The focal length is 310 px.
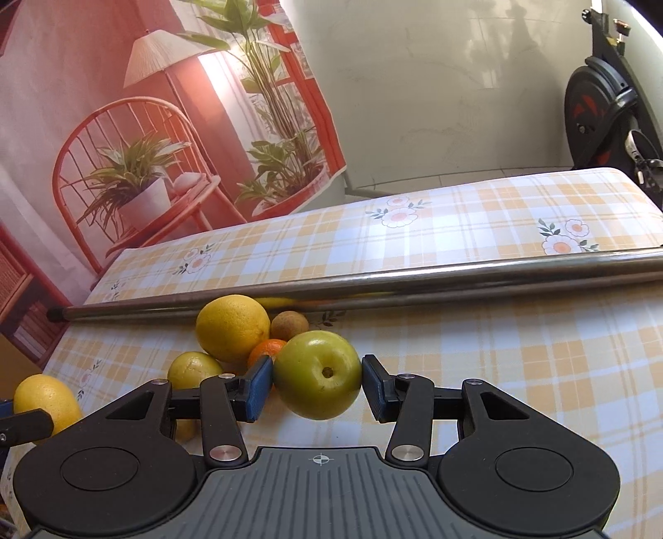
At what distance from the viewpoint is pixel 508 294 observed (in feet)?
0.622

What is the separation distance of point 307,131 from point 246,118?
0.237 m

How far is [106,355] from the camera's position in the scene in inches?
13.07

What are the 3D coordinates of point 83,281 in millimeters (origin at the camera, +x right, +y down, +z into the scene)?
(-582, -20, 603)

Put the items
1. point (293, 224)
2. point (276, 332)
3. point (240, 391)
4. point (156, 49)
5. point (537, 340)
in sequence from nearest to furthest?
1. point (240, 391)
2. point (537, 340)
3. point (276, 332)
4. point (293, 224)
5. point (156, 49)

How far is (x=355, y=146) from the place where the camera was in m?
1.182

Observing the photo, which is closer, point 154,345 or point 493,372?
point 493,372

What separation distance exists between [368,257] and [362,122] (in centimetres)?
104.8

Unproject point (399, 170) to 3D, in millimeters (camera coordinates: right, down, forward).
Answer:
(349, -512, 1231)

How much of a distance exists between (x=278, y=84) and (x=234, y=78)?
0.526 ft

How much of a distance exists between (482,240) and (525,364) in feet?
0.412

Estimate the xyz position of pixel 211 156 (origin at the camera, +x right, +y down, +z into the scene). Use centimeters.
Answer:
(-29.3, -36.6, 76.3)

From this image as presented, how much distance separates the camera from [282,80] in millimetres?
818

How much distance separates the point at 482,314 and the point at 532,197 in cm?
17.0

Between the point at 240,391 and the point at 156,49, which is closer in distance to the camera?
the point at 240,391

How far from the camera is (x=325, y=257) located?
0.308 meters

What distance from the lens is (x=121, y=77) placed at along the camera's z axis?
0.497 m

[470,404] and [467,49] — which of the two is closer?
[470,404]

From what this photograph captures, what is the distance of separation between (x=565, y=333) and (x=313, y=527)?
207mm

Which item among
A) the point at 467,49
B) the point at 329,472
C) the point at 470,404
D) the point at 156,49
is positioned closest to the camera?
the point at 329,472

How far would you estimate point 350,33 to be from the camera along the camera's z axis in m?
0.844

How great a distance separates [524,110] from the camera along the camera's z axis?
0.877 meters

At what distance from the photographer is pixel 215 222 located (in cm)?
82.7
